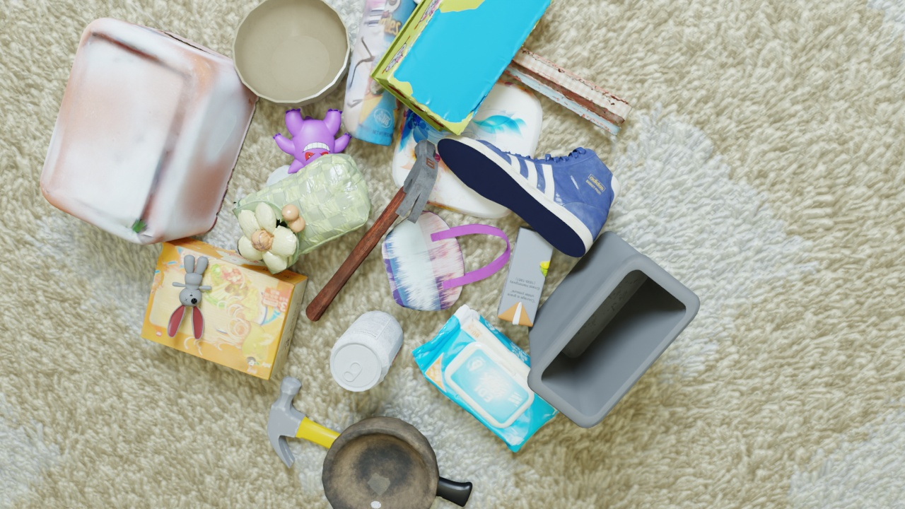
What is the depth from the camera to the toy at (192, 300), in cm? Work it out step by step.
Edges: (205, 256), (195, 339)
Actual size across the view ≈ 11.1 cm
Size in pixels = √((205 - 195)² + (339 - 256)²) = 84 px
Focal length ≈ 650 px
Depth = focal length × actual size / size in pixels = 650 × 11.1 / 84 = 85.9 cm
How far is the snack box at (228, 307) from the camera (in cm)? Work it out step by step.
Edges: (152, 282), (292, 330)
Actual size across the view ≈ 21.0 cm
Size in pixels = √((292 - 152)² + (330 - 282)²) = 148 px
Depth = focal length × actual size / size in pixels = 650 × 21.0 / 148 = 92.2 cm
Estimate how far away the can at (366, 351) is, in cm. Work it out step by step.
Edges: (387, 313), (342, 387)
Actual size across the view ≈ 11.8 cm
Size in pixels = √((387 - 342)² + (387 - 313)²) = 87 px
Depth = focal length × actual size / size in pixels = 650 × 11.8 / 87 = 88.2 cm
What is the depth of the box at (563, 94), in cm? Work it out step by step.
Edges: (513, 57), (624, 121)
Actual size across the view ≈ 16.5 cm
Size in pixels = √((624 - 513)² + (121 - 57)²) = 128 px
Depth = focal length × actual size / size in pixels = 650 × 16.5 / 128 = 83.8 cm
